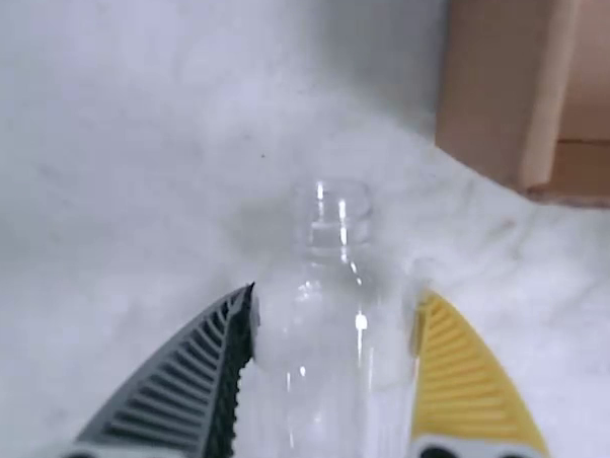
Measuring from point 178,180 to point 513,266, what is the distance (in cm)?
10.0

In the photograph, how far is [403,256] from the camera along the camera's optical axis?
0.438 feet

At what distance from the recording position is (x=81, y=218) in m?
0.131

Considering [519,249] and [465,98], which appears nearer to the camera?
[465,98]

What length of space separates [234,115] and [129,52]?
0.100ft

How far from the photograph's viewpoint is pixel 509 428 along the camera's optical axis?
8.1cm

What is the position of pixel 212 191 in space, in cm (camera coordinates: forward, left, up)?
(12.9, 2.6, 1.1)

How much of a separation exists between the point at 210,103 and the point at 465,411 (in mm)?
94

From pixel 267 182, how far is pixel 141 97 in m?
0.040

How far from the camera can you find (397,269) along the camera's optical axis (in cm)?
13.4

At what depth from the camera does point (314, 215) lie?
130mm

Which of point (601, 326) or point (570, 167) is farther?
point (601, 326)

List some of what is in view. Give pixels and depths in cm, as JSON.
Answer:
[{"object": "uncapped bottle", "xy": [336, 240], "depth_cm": 13.2}, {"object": "cardboard box", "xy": [513, 98], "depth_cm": 7.5}]

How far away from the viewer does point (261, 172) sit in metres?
0.127

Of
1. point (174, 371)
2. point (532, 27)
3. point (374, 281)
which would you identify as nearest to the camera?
point (532, 27)

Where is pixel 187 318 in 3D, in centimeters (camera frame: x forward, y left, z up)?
(14.0, 3.6, -2.7)

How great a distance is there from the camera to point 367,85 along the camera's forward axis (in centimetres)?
12.0

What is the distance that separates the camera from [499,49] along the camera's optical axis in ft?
0.268
